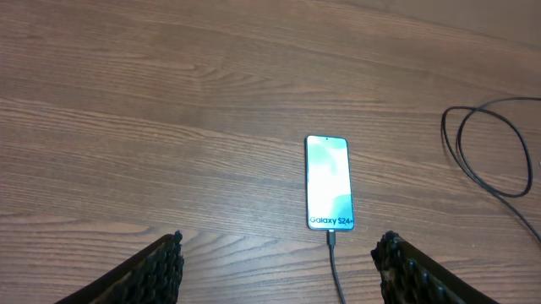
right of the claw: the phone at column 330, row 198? Yes.
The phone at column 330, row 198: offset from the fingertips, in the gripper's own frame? Right by 9.5 cm, down by 19.0 cm, forward by 29.5 cm.
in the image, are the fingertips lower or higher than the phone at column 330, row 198 Lower.
